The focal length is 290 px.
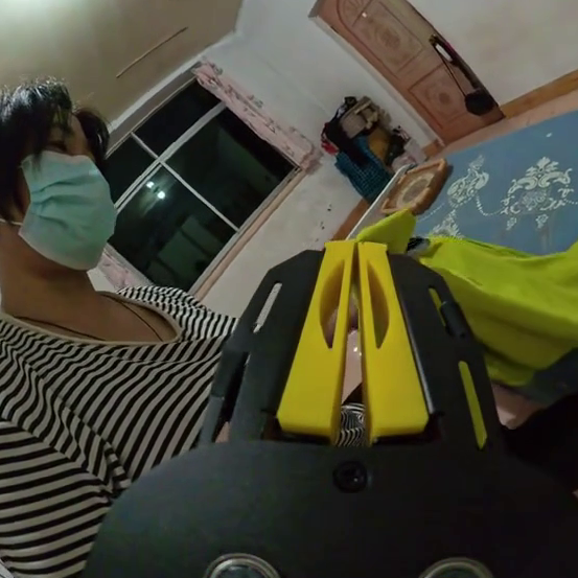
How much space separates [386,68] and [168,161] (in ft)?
12.099

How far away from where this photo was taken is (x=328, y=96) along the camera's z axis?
421.9cm

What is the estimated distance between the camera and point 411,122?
361.9cm

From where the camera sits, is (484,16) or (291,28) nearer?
(484,16)

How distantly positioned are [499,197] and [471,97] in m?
2.657

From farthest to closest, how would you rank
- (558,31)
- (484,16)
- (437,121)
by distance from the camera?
(437,121) > (484,16) > (558,31)

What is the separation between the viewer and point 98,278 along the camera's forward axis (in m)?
3.912

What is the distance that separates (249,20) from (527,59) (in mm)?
4348

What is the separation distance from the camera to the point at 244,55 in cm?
415.4

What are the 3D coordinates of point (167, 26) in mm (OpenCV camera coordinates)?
(-1882, -3391, 2854)

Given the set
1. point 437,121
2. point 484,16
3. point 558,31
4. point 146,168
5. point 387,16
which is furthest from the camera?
point 146,168

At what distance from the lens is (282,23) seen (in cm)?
338.9

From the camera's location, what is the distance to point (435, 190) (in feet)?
5.075

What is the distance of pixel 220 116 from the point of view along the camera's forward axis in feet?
14.784

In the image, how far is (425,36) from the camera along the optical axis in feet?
7.704

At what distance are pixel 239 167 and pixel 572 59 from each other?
4.853m

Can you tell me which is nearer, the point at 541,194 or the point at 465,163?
the point at 541,194

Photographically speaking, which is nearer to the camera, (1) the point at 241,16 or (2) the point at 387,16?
(2) the point at 387,16

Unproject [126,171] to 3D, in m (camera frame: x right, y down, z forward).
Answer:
(-2.764, -1.805, 4.315)

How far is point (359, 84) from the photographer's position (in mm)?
3611

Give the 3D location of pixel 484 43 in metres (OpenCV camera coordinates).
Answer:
(1.951, -2.593, 1.904)

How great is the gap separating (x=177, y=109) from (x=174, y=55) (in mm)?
940

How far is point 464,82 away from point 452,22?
76.8cm
